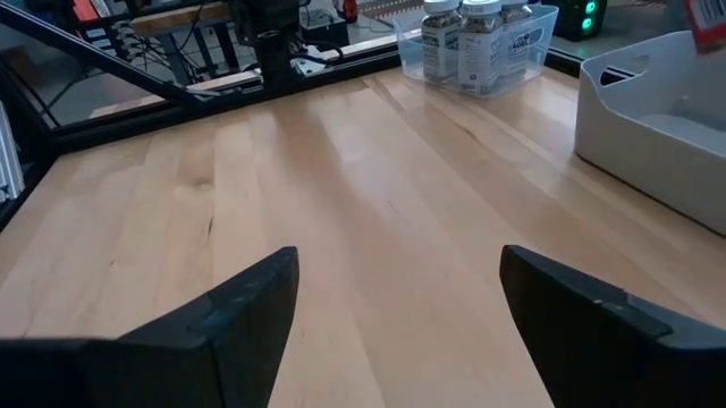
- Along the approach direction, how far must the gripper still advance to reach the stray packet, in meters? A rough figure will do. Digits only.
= 0.26
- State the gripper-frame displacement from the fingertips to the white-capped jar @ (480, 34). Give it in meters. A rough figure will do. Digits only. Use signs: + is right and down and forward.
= +0.13, -0.09, +0.39
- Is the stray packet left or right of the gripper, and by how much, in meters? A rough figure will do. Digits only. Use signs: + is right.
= +0.28
